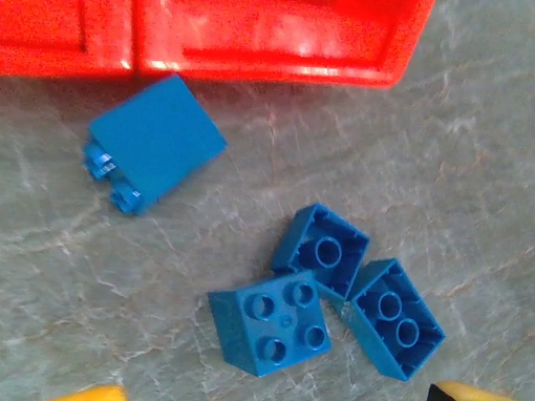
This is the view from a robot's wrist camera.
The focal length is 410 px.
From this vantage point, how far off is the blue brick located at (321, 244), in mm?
182

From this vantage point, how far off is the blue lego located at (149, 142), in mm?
143

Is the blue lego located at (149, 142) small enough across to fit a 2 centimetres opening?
Nope

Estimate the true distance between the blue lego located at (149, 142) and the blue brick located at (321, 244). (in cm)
8.3

